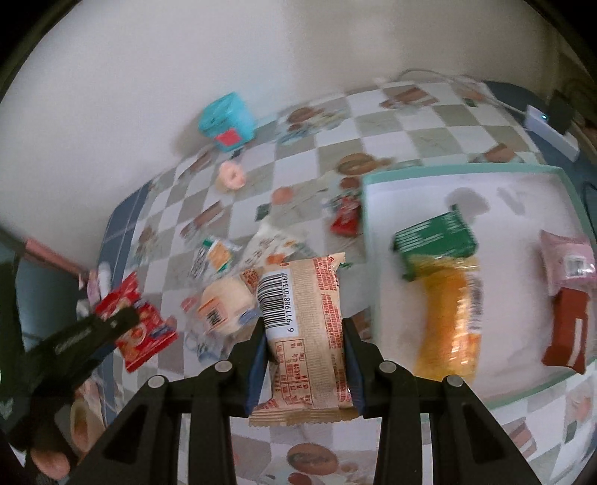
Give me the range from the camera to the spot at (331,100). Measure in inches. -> Approximately 12.9 in
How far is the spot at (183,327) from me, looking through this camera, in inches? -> Approximately 10.8 in
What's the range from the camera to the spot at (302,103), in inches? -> Approximately 14.1 in
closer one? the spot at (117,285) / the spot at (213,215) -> The spot at (213,215)
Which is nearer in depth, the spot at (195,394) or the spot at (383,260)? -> The spot at (195,394)
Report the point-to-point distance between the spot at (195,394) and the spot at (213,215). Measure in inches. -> Approximately 12.2 in
